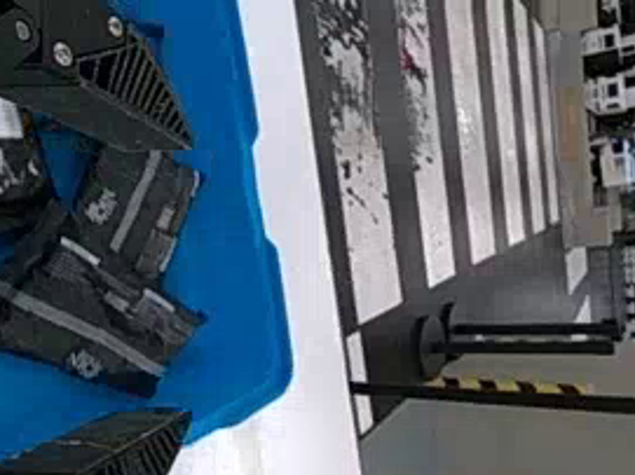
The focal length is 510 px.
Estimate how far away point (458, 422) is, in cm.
259.2
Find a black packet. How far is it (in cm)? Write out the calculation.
Pixel: (71, 312)
Opposite edges: (0, 267), (161, 376)
Size in the image = sqrt((161 - 0)^2 + (376 - 267)^2) = 194 px
Physical size ≈ 11.2 cm
Depth = focal length * physical size / size in the image = 510 * 11.2 / 194 = 29.4 cm
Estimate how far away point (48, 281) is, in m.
0.285
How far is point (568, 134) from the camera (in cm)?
659.1
